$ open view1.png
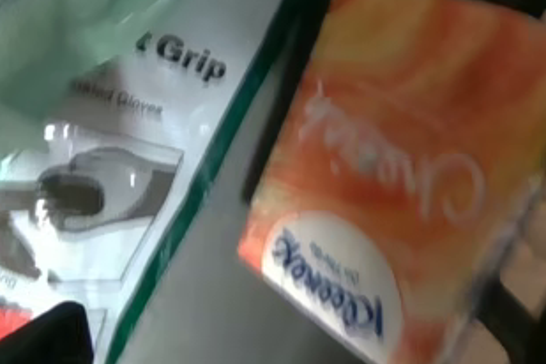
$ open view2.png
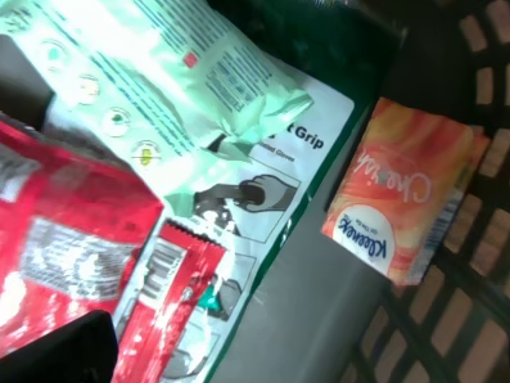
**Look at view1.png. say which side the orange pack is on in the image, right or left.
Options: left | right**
right

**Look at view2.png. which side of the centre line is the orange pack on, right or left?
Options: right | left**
right

